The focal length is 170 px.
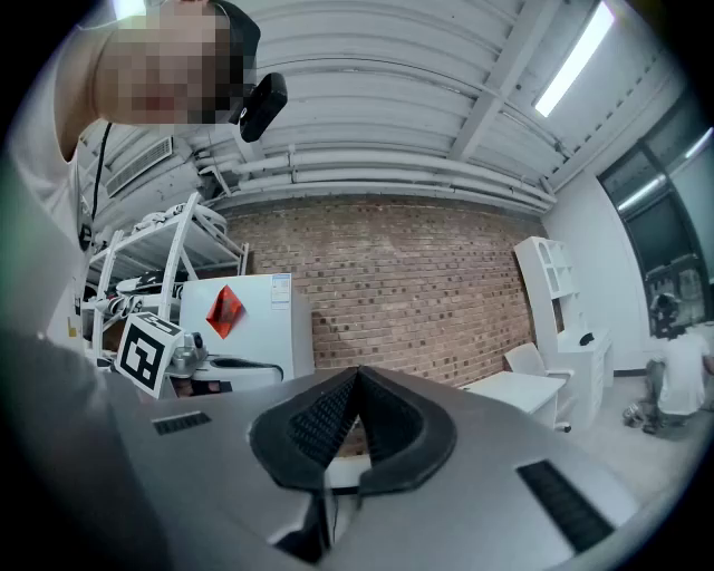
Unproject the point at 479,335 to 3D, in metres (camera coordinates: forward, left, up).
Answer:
(1.226, -1.028, -0.444)

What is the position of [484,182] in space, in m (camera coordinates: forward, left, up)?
(1.385, -1.345, 1.087)

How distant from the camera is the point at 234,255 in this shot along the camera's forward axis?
1069 millimetres

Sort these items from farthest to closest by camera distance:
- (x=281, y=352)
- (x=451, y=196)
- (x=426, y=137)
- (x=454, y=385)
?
1. (x=451, y=196)
2. (x=426, y=137)
3. (x=454, y=385)
4. (x=281, y=352)

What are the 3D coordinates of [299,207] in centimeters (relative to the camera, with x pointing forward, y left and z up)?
(141.5, 54.9, 69.5)

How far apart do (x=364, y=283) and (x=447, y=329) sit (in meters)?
0.76

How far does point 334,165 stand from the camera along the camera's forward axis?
1.25 meters

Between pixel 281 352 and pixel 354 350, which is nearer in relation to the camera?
pixel 281 352

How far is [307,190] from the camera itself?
1424mm

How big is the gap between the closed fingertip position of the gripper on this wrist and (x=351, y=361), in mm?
1108

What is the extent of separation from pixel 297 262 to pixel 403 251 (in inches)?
34.34

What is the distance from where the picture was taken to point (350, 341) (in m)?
1.14

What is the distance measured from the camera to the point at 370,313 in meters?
1.21

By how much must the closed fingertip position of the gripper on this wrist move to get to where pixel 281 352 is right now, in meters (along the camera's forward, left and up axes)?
(0.416, 0.260, -0.186)

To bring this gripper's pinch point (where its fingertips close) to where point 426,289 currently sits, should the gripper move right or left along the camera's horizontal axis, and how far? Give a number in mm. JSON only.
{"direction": "right", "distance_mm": 552}

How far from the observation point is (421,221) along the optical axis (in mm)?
1488

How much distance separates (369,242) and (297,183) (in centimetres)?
80.1

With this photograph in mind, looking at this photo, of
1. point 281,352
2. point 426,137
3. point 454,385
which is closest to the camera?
point 281,352

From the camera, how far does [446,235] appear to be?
147.2 cm

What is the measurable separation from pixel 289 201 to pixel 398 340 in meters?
1.55

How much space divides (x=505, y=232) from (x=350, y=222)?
1.86 metres

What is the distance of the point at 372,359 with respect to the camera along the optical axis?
1114 millimetres

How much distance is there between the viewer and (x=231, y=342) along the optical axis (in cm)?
50.5

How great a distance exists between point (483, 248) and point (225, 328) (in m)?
2.10

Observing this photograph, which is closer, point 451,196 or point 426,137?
point 426,137

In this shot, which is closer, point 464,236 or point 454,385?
point 454,385

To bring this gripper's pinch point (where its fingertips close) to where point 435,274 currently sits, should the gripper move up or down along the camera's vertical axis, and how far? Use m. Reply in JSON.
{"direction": "up", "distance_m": 0.126}
